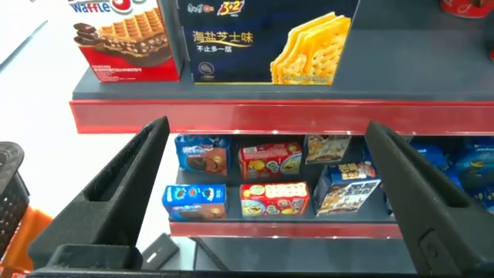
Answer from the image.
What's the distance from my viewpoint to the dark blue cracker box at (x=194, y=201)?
The estimated depth of the dark blue cracker box at (x=194, y=201) from the camera is 46.4 cm.
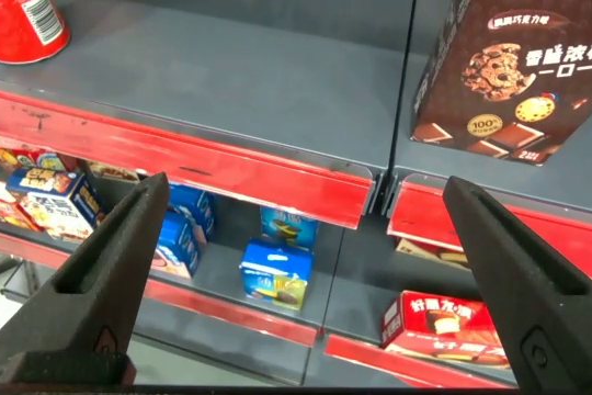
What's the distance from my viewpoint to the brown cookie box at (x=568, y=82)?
The estimated depth of the brown cookie box at (x=568, y=82) from the camera is 18.3 cm.
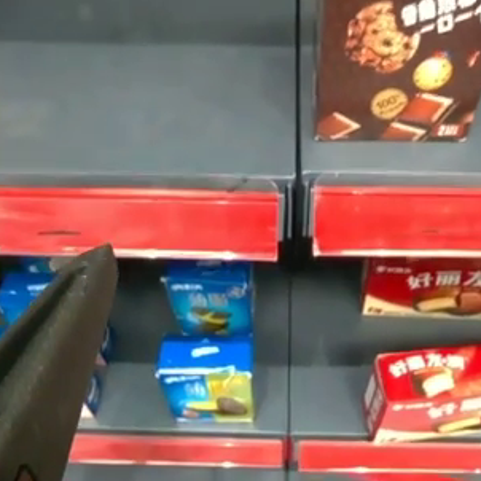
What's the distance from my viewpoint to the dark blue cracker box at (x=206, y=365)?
The estimated depth of the dark blue cracker box at (x=206, y=365) from the camera is 51.1 cm.
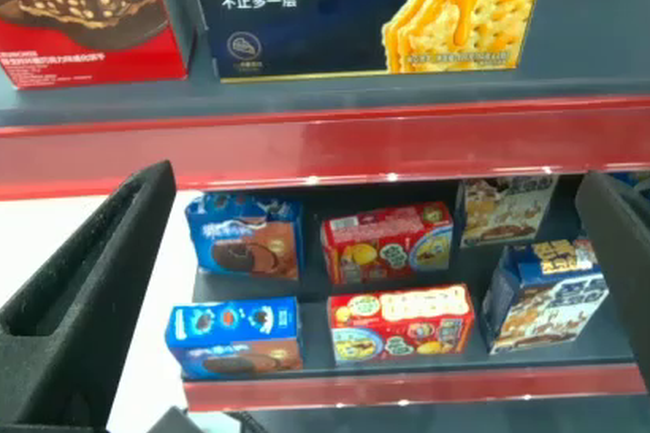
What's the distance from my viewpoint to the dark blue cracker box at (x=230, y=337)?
The estimated depth of the dark blue cracker box at (x=230, y=337) from the camera is 45.2 cm.
